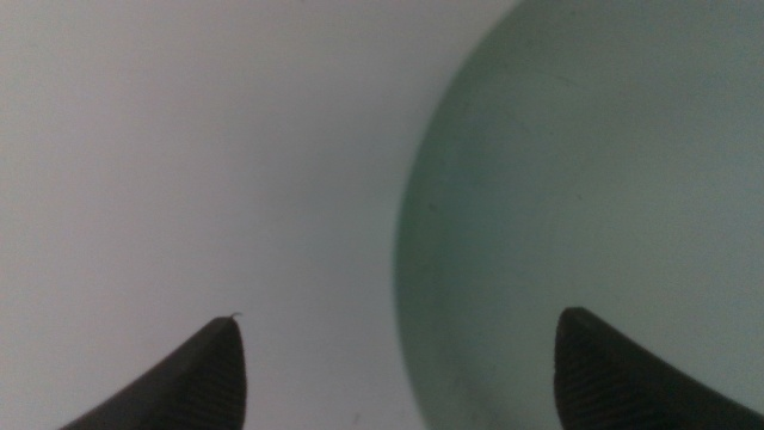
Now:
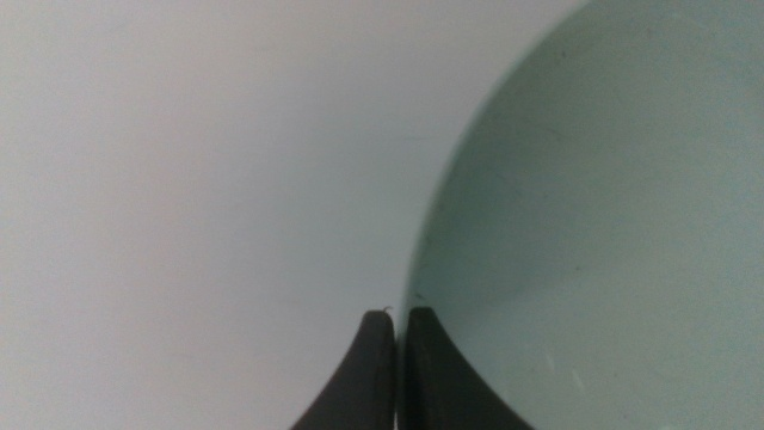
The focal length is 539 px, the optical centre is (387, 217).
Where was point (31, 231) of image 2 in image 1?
[150, 189]
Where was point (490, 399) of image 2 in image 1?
on the gripper
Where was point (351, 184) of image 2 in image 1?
[624, 164]
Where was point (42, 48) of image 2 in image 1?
out of view
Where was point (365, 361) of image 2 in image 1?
on the gripper
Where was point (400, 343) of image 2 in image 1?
on the gripper
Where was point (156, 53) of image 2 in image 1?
out of view
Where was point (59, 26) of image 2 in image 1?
out of view
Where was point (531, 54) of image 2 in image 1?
out of view
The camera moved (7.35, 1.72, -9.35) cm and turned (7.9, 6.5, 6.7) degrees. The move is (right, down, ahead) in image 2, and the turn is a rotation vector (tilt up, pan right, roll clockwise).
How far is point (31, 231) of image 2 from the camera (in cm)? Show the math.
Same point in image 1: (150, 189)
Lens distortion: small
Corrected for the turn = (150, 189) rotated by (-7.9, -6.5, -6.7) degrees = (74, 297)
Disparity in y = 297 − 231 = 66 px
Pixels from centre = 297 − 217 = 80 px
Depth = (focal length × move down − pixels from centre × move ahead) ÷ disparity = (539 × 1.72 − 80 × (-9.35)) ÷ 66 = (927.08 − (-748)) ÷ 66 = 1675.08 ÷ 66 = 25.4 cm
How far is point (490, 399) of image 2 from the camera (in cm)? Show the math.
Same point in image 1: it moves with the camera, so can't triangulate
Estimated depth ≈ 8.1 cm
